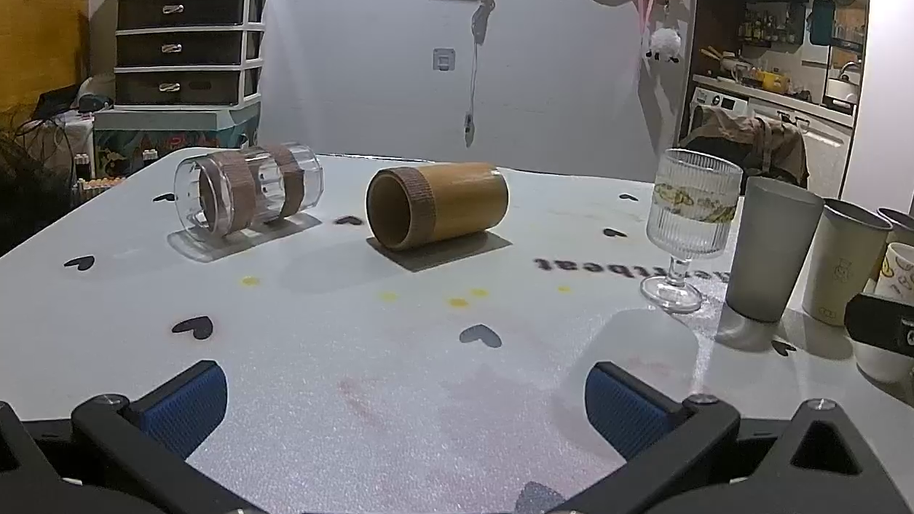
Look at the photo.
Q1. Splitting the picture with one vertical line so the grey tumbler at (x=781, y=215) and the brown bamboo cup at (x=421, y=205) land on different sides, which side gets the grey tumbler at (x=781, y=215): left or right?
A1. right

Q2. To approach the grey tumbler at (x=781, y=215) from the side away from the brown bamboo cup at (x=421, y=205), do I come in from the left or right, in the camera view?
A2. right

